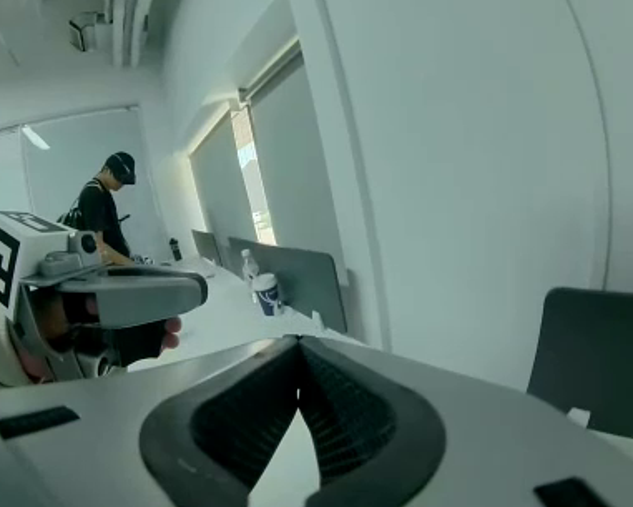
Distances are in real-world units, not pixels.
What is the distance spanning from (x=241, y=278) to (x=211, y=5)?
4.623 ft

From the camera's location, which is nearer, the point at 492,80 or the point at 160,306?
the point at 160,306

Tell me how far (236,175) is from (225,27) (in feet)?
2.61

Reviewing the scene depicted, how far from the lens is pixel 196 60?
1.07 metres

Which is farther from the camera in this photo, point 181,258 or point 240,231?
point 181,258

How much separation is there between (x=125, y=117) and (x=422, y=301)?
8.852 ft

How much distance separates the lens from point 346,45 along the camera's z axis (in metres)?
0.46

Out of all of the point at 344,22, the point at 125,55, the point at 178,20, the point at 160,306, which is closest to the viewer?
the point at 160,306

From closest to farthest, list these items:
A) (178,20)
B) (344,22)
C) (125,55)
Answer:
(344,22)
(178,20)
(125,55)

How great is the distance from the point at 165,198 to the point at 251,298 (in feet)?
5.52

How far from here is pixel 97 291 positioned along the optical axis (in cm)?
14.5

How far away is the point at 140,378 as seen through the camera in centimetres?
6.6

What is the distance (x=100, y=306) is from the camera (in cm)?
14.7

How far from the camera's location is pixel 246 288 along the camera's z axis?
3.897ft

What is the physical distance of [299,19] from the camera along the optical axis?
0.49 m

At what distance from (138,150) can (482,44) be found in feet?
8.45

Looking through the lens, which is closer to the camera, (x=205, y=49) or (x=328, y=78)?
(x=328, y=78)

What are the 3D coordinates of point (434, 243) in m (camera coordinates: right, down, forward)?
(0.248, -0.017, 0.505)

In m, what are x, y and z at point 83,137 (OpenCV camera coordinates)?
(-2.081, -0.971, 1.551)

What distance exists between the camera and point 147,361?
0.69 meters

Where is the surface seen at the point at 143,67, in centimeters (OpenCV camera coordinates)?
(-169.2, -177.5, 170.6)

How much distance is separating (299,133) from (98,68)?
7.787 ft

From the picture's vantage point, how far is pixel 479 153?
37.5 cm
